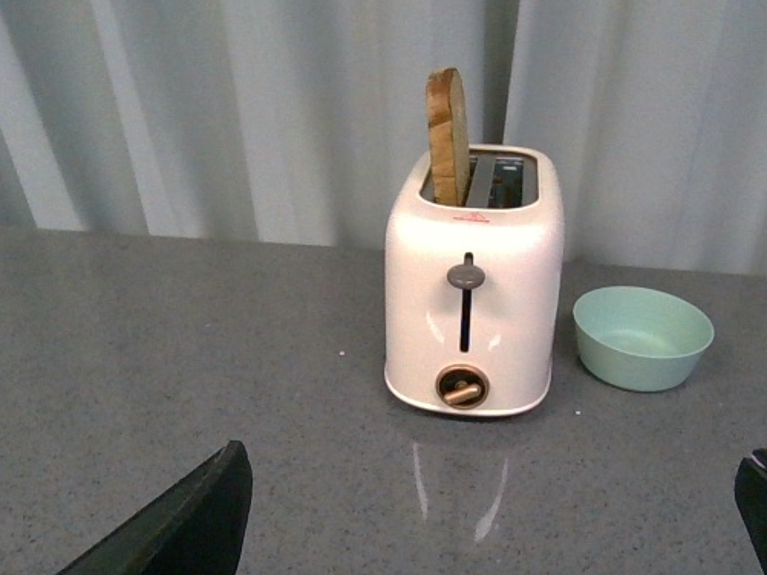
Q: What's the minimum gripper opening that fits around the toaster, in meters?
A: 0.119
